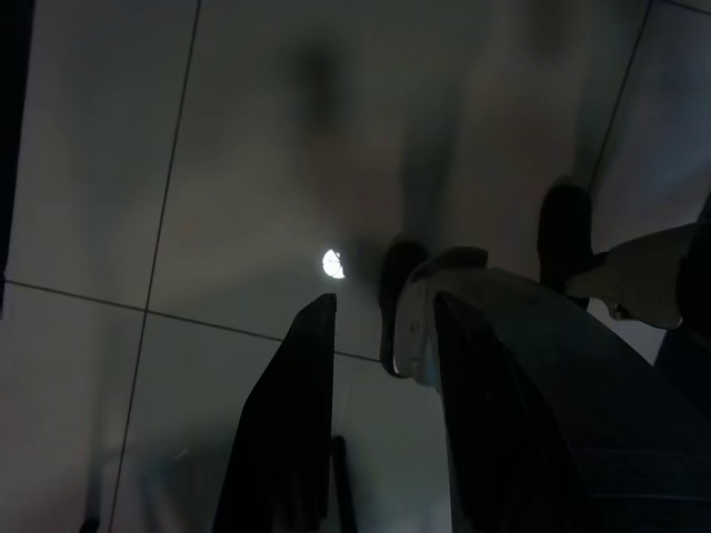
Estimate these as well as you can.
Can you tell how far the spot at <1, 355> is from the camera (millimetres)? Number only.
602
What's the distance to the spot at <307, 188> from the camera position (millimetres)? Number only.
590
Let me know the depth of the spot at <23, 208>. Report lengths in millimetres. Number only.
573
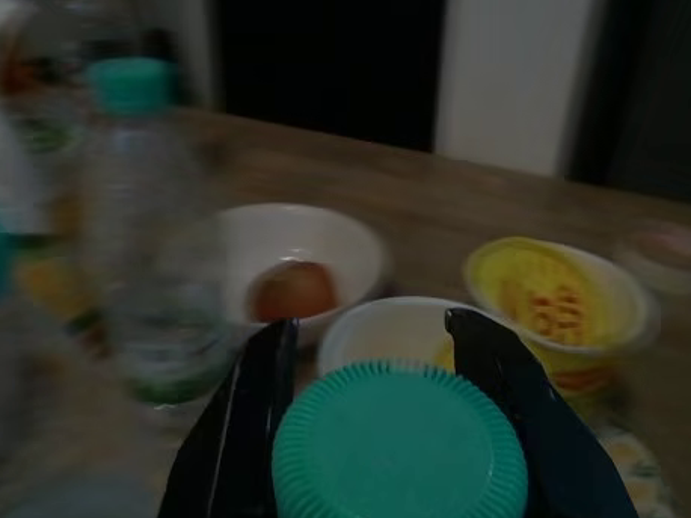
Can you tell how far the spot at <562, 3> is from the camera (millimetres)? Number only.
619
What's the distance to the spot at <623, 124> from the camera position (millimetres)? Number only.
717
Let me know the depth of the spot at <210, 342>. Report lengths in millimetres. Number only.
311
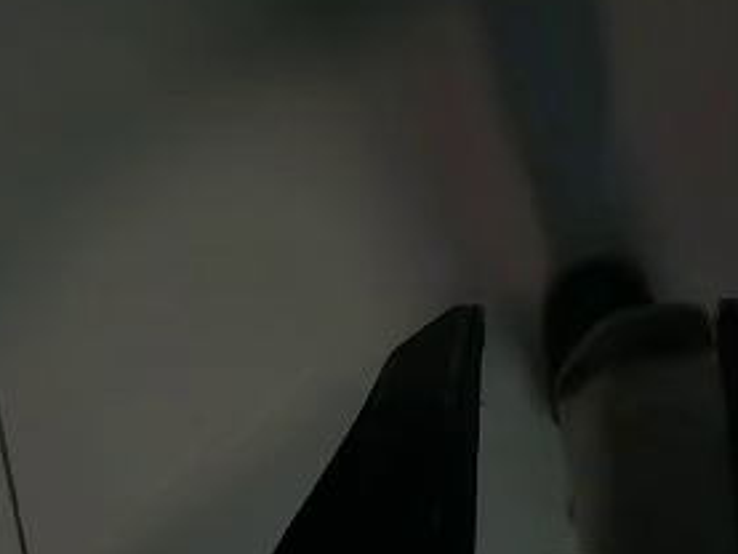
Can you tell how far the spot at <435, 368> is from the camera (millimetres)? Number only.
94
What's the distance to the spot at <638, 169> from the camera position (millimetres)? Number only.
588
Let me know the depth of the spot at <14, 408>. Report lengths in millimetres. Number only.
639
